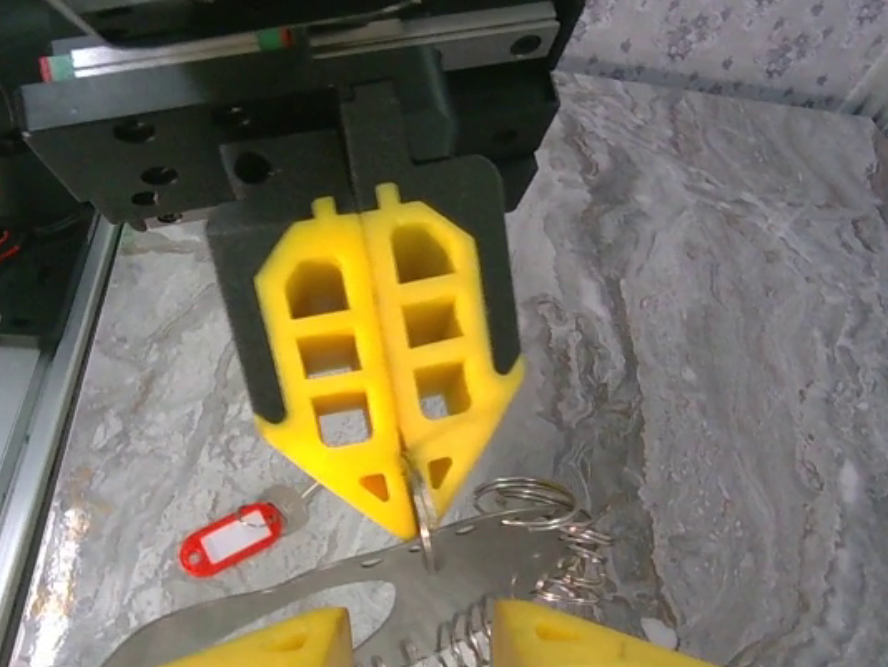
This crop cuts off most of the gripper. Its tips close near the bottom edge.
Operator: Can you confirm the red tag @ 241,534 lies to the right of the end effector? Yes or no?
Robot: No.
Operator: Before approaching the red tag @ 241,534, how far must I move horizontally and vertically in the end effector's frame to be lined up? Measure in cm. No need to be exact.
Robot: It's 8 cm to the left and 12 cm down.
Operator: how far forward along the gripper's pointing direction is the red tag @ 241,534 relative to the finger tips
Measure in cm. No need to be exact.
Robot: About 18 cm, forward only.
